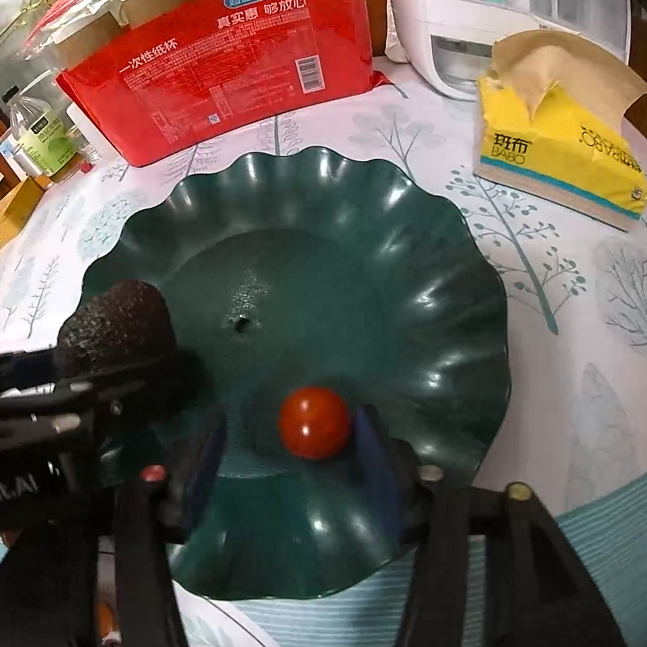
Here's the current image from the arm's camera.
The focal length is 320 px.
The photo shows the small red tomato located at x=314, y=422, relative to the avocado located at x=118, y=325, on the right.
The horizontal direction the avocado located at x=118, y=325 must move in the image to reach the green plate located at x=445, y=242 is right.
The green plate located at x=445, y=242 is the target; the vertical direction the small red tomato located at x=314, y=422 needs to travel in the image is up.
